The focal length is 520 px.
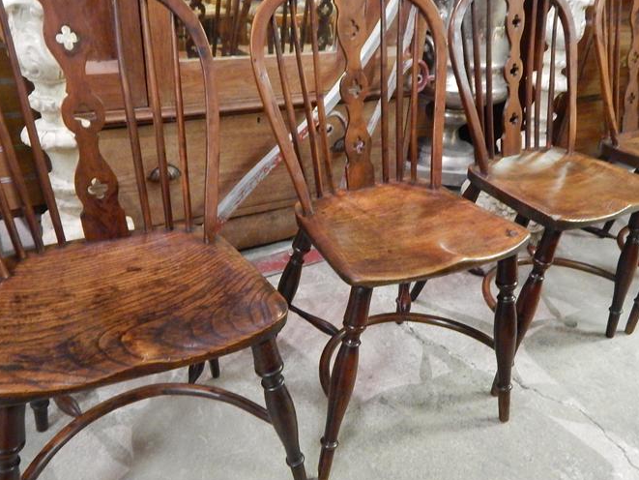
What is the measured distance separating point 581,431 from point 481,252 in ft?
2.29

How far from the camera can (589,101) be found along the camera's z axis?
2600mm

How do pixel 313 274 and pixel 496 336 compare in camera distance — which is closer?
pixel 496 336

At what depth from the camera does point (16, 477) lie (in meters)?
0.85

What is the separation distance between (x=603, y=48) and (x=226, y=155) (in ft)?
4.01

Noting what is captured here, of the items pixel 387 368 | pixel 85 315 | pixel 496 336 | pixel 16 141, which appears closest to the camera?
pixel 85 315

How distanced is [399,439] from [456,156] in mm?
1268

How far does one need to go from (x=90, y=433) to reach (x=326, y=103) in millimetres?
1172

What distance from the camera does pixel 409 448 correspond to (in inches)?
51.9

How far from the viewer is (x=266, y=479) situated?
47.8 inches

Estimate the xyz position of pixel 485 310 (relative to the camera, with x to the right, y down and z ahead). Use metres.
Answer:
(0.60, 0.25, 1.86)

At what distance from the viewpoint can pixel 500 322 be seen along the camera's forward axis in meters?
1.27

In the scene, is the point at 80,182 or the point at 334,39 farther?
the point at 334,39

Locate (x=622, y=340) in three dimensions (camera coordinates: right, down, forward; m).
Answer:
(1.03, 0.34, 1.76)

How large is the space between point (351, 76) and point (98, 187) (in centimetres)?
62

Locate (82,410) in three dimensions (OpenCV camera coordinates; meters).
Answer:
(-0.62, 0.45, 1.34)

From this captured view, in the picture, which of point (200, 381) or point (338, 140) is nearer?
point (200, 381)

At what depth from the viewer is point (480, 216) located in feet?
4.08

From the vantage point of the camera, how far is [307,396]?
1452 millimetres

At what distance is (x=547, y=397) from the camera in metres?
1.51

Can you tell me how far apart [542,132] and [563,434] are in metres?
1.37

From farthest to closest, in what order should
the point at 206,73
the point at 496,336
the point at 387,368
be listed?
the point at 387,368 → the point at 496,336 → the point at 206,73

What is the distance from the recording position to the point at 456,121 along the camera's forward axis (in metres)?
2.13
